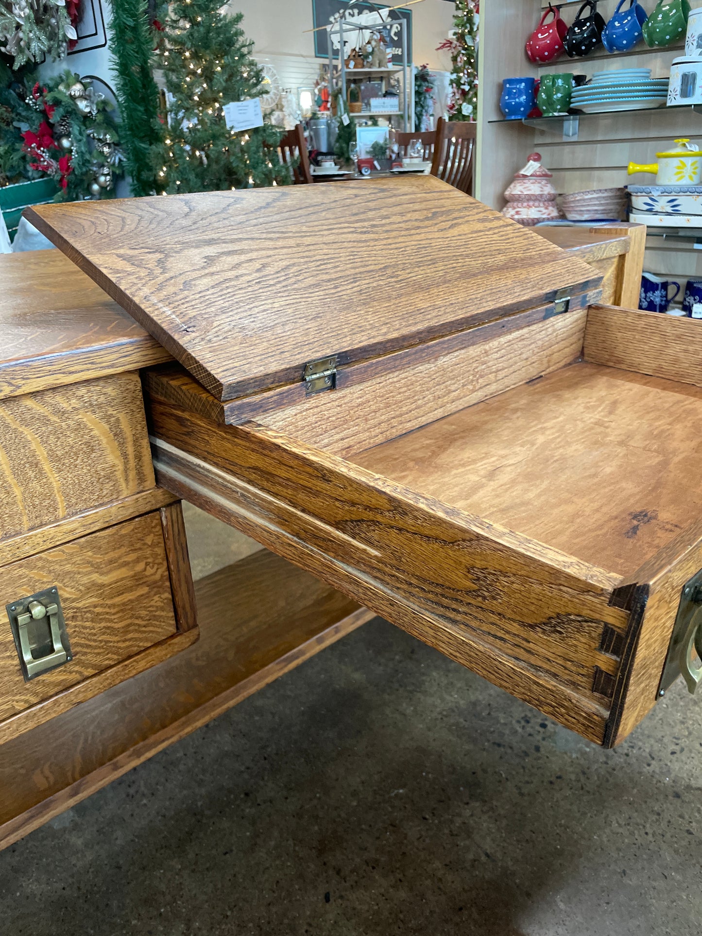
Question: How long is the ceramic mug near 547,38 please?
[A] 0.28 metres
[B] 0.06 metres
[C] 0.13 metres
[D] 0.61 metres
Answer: [C]

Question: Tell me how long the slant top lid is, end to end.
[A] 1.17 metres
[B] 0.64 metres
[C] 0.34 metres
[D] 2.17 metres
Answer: [B]

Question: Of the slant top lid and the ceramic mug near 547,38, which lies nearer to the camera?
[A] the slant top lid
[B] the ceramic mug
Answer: [A]

